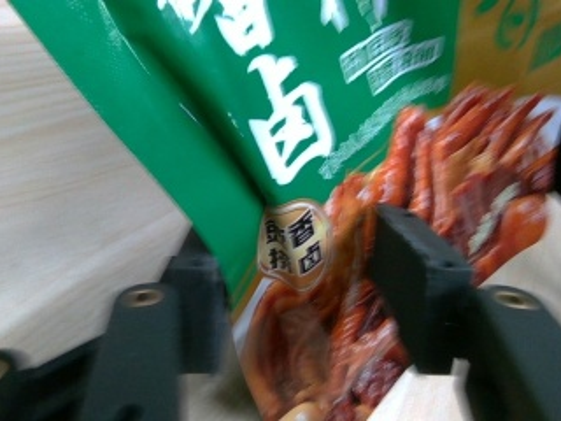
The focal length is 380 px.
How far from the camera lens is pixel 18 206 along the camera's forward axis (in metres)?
0.132

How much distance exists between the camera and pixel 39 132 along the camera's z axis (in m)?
0.153

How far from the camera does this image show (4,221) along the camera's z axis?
0.127 m

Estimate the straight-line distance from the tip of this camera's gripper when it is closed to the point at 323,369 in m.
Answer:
0.040

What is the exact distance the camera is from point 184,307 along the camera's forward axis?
0.076m

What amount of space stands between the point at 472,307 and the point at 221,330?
5.0cm

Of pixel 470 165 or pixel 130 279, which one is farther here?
pixel 130 279

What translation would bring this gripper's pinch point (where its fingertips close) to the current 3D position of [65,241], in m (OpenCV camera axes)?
(-0.083, 0.003, 0.019)

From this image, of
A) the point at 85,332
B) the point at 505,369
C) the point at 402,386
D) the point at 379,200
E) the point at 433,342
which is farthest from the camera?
the point at 402,386

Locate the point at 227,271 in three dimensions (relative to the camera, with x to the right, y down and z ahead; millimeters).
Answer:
(-11, 13, 80)

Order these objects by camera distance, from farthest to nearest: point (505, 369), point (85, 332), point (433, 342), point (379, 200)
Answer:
point (85, 332) > point (379, 200) > point (433, 342) > point (505, 369)

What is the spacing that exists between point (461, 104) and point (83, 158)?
0.465 ft

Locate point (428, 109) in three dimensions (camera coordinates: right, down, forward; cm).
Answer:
(3.8, -2.6, 10.0)

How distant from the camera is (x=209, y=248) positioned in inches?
3.06

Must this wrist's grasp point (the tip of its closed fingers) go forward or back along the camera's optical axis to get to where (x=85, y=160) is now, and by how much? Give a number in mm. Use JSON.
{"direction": "forward", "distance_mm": 42}

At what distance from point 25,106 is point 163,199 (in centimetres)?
7.0

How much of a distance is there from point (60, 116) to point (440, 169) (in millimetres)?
154

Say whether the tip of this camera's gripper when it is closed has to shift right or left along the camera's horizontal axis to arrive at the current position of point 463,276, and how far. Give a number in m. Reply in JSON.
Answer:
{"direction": "right", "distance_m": 0.029}

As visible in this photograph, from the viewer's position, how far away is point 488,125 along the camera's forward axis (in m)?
0.113

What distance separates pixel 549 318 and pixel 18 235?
14.8cm

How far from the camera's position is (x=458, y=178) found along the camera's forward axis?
112mm

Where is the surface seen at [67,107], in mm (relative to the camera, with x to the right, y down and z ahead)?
(-96, -46, 167)

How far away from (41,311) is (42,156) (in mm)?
64

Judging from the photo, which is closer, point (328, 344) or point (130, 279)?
point (328, 344)

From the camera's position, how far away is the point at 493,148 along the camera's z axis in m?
0.116

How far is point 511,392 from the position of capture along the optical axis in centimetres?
5.3
